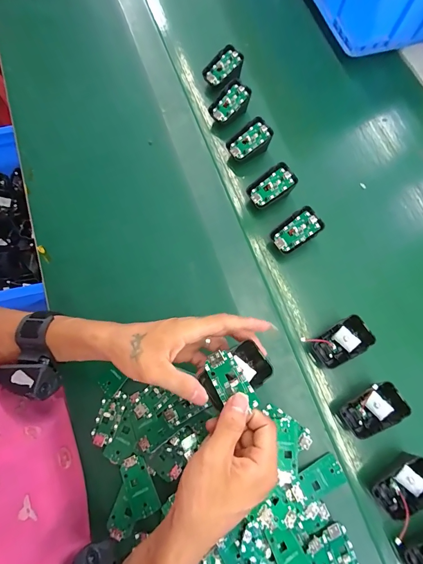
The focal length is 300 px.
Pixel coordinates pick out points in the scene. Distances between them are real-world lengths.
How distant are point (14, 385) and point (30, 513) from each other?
113mm

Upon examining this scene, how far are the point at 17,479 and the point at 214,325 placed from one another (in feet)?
0.710

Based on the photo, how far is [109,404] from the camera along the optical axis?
384 mm

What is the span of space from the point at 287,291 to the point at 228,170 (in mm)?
218

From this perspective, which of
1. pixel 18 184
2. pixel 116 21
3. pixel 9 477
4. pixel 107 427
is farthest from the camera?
pixel 18 184

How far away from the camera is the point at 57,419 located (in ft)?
1.148

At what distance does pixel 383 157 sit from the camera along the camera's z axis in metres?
0.488

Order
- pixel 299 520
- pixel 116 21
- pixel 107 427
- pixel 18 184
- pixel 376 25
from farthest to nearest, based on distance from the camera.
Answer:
pixel 18 184 > pixel 116 21 > pixel 376 25 > pixel 107 427 > pixel 299 520

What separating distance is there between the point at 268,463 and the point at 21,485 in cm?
21.7

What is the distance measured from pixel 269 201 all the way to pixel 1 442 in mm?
413

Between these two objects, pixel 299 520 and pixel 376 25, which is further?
pixel 376 25

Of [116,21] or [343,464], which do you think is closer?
[343,464]

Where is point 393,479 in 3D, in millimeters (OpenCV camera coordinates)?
(207, 224, 345)

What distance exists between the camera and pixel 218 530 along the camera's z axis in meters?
0.238

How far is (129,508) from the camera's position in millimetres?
349

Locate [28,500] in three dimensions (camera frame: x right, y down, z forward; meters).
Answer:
(-0.162, 0.193, 0.269)

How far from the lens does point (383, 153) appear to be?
48.9cm

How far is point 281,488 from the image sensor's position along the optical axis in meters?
0.341

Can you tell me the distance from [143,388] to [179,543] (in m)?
0.179

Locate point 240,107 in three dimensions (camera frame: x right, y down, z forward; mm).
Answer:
(48, -284, 496)

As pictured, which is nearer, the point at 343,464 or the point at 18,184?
the point at 343,464

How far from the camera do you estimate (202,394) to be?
0.947ft

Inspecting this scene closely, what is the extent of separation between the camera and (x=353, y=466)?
1.184 feet
